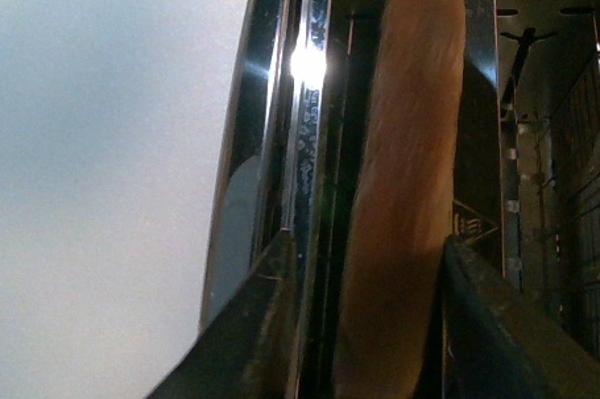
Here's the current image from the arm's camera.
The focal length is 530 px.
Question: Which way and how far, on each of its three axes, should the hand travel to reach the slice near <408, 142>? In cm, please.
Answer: Approximately 1.1 cm right, 0.9 cm up and 2.6 cm forward.

